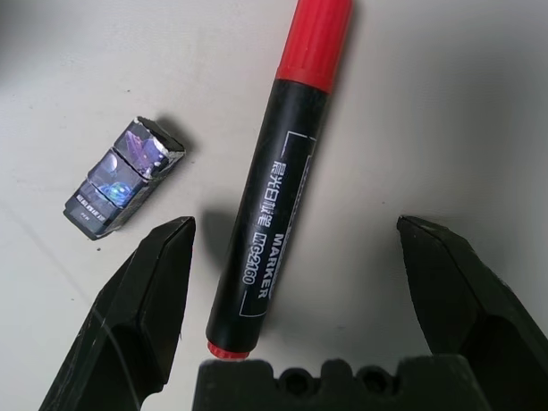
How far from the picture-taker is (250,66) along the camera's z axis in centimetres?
11.8

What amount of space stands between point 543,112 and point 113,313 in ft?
0.44

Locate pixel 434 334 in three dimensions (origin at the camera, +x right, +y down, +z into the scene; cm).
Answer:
(4.4, 3.5, 9.6)

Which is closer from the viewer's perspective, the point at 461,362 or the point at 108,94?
the point at 461,362

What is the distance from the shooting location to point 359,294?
0.411 ft

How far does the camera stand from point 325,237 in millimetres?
124

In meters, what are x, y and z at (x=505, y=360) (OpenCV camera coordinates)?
(0.049, 0.033, 0.074)

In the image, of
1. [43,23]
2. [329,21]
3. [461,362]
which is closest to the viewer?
[461,362]

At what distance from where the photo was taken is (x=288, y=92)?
10.6 cm

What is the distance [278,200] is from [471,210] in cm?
6.5

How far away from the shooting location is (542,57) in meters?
0.11

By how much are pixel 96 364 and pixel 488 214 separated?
120 mm

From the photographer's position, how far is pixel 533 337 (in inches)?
2.77

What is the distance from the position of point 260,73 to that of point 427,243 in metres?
0.08

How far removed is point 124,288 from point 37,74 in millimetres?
95

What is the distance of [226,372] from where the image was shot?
0.06m

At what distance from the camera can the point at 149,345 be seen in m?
0.08

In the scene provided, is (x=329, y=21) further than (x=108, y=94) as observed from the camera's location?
No

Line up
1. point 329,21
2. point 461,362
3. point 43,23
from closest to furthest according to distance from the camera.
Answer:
point 461,362 → point 329,21 → point 43,23

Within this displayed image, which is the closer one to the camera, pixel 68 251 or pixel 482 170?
pixel 482 170

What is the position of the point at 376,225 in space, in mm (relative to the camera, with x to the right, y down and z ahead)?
(35, 7, 122)

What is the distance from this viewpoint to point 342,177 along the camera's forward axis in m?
0.12

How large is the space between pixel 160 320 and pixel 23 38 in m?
0.12
